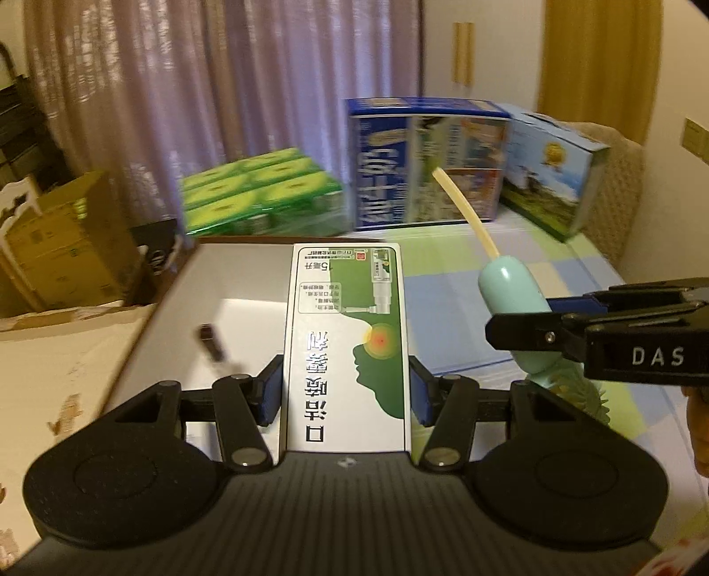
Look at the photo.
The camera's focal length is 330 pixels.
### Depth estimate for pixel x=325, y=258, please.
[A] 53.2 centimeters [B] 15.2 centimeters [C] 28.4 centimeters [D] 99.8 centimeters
B

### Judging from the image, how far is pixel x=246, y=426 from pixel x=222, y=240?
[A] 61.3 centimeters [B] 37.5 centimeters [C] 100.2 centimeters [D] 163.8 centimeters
B

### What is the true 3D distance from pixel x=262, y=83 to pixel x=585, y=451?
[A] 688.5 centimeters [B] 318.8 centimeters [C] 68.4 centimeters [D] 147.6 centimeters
D

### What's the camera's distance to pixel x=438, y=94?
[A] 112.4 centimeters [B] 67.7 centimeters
A

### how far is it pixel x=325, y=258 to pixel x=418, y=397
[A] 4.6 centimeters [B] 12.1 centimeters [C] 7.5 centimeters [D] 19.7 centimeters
C

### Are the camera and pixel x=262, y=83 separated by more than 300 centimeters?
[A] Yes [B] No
B

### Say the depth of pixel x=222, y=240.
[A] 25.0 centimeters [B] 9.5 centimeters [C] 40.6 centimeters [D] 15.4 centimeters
C

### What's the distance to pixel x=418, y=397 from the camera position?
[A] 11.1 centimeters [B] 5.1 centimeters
A

